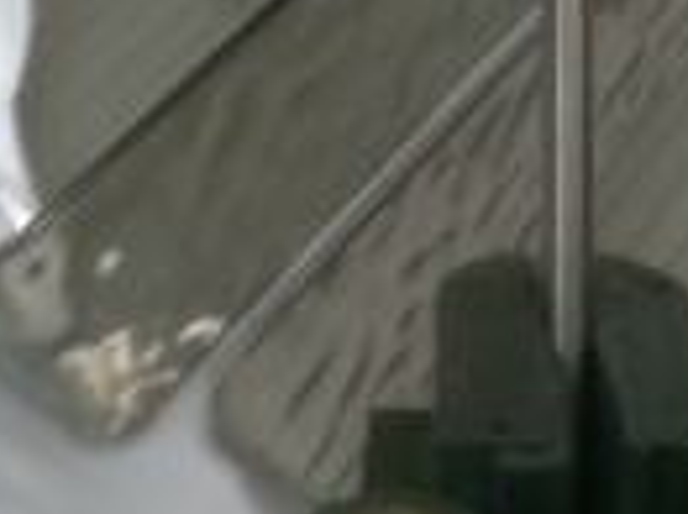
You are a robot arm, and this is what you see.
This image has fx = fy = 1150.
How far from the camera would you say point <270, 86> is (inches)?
I'd estimate 9.1 inches.

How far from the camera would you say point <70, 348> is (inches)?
I'd estimate 8.7 inches.

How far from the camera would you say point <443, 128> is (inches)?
I'd estimate 7.9 inches.

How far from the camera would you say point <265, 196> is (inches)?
I'd estimate 9.8 inches.

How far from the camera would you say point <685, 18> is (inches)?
I'd estimate 11.0 inches.

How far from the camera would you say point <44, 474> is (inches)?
I'd estimate 10.0 inches.

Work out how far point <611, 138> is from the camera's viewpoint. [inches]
11.0 inches or so.

